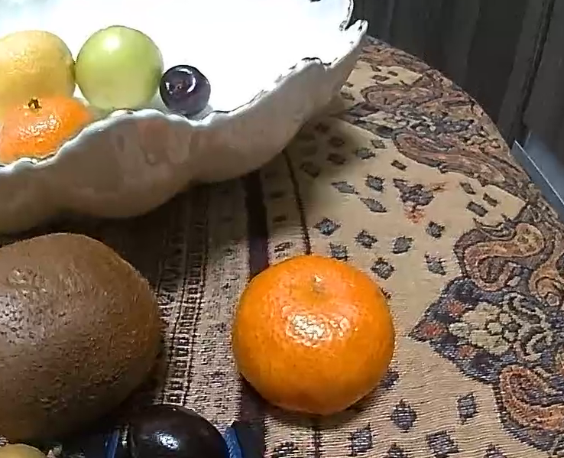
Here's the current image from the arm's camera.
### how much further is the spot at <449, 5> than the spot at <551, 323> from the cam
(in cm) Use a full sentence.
Taking the spot at <551, 323> as the reference, the spot at <449, 5> is farther away by 35.6 centimetres.

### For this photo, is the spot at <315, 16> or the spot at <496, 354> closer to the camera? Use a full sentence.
Weighing the spot at <315, 16> against the spot at <496, 354> for camera distance, the nearer is the spot at <496, 354>.

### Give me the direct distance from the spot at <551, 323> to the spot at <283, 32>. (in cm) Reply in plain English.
Straight-line distance, the spot at <551, 323> to the spot at <283, 32>: 20.8 centimetres.

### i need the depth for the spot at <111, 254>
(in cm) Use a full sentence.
The picture puts the spot at <111, 254> at a depth of 12.1 centimetres.

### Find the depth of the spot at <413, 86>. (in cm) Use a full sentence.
Looking through the camera, the spot at <413, 86> is about 32.0 centimetres away.

